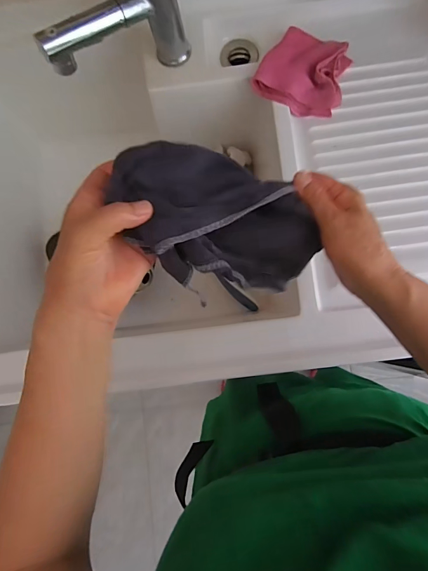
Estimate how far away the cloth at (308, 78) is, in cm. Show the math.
Edges: (254, 74), (341, 101)
Real span ~ 13.5 cm
Span in the image = sqrt((341 - 254)**2 + (101 - 74)**2) = 91 px
Focal length ~ 360 px
Distance from the camera = focal length * real span / span in the image = 360 * 13.5 / 91 = 53.4 cm
